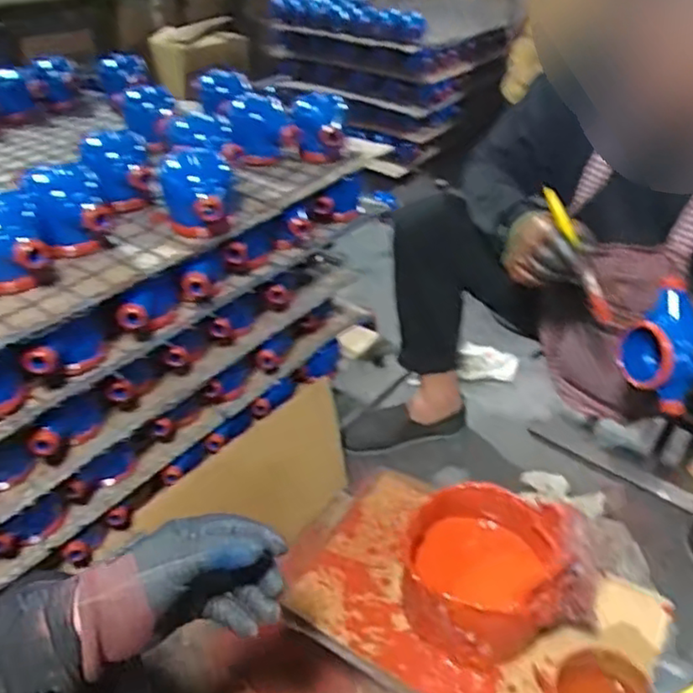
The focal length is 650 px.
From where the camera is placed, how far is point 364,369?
151.1 cm

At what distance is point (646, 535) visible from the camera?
4.247ft

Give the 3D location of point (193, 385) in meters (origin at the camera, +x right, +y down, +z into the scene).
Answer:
(-0.200, 0.051, 0.855)

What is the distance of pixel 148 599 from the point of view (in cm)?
43.5

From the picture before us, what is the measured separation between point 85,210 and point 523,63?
1803 millimetres

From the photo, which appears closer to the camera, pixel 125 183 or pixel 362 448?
pixel 125 183

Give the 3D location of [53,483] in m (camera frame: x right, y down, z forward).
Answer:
(-0.318, 0.149, 0.710)

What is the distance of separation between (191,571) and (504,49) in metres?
2.409

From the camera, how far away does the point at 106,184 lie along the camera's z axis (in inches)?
31.21

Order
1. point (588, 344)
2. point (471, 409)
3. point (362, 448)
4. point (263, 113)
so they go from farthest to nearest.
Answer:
point (471, 409) > point (362, 448) > point (588, 344) > point (263, 113)

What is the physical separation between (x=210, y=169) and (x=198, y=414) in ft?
1.211

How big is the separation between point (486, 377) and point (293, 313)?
66.8cm

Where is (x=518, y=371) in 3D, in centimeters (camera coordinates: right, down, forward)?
(41.3, 5.9, 156.9)

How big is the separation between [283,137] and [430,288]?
0.466m

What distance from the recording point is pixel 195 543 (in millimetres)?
453

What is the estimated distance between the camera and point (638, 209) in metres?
1.202

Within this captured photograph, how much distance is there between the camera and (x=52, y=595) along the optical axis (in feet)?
1.380

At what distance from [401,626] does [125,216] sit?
583mm

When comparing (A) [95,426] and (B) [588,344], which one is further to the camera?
(B) [588,344]

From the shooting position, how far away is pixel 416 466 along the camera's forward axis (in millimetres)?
1282

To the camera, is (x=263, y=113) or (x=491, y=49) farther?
(x=491, y=49)

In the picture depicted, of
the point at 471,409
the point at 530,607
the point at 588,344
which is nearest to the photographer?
the point at 530,607

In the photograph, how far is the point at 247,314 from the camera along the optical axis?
90.1 centimetres
